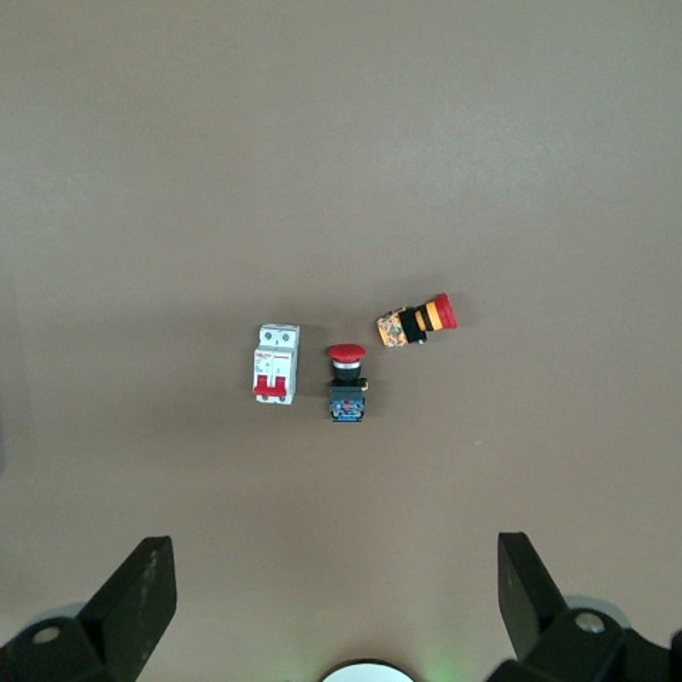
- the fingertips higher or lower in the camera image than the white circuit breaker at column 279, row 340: Lower.
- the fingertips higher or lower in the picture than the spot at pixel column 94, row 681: Higher.
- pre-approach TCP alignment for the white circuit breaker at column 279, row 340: Left: 78 mm and up: 18 mm.
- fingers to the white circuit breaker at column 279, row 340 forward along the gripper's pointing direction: 386 mm.
